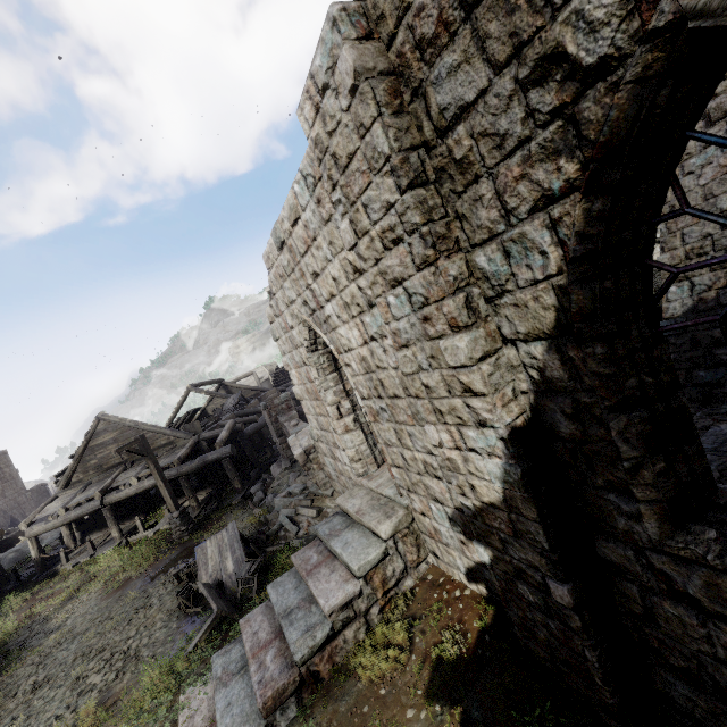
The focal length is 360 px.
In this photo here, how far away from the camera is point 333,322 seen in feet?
21.8

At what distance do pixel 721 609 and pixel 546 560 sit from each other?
1246 mm

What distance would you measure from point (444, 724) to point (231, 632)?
5.78 m

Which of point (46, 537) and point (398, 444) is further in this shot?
point (46, 537)

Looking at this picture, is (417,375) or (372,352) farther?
(372,352)

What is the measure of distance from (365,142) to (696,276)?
6660mm

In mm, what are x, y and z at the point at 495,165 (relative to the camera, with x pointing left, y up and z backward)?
(-1013, 1517, -2781)

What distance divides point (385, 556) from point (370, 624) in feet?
3.81

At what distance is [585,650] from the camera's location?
12.0ft

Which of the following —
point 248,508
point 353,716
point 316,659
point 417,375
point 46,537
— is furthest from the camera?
point 46,537

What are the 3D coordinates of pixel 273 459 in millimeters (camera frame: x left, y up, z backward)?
(5159, -5483, -20766)

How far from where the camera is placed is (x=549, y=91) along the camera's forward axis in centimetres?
228

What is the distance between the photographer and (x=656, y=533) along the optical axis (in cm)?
286

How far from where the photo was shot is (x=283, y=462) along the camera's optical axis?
16281mm

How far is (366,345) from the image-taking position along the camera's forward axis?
5.90 m

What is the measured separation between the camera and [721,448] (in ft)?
16.0

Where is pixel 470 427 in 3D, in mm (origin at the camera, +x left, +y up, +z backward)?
(-1119, -669, -3789)

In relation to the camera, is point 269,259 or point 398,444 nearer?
point 398,444

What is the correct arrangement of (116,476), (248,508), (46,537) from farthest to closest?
(46,537)
(116,476)
(248,508)

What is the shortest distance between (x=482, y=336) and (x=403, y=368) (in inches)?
49.6

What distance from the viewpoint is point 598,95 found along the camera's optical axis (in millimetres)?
2082

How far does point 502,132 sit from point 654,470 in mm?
2735

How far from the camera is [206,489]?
65.4 feet
